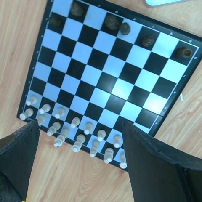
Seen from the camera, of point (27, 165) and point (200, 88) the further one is point (200, 88).
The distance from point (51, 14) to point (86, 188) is 393 millimeters.
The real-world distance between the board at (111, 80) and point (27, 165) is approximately 251 millimeters.
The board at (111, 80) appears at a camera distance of 340 millimeters.
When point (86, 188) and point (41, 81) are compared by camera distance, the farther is point (86, 188).
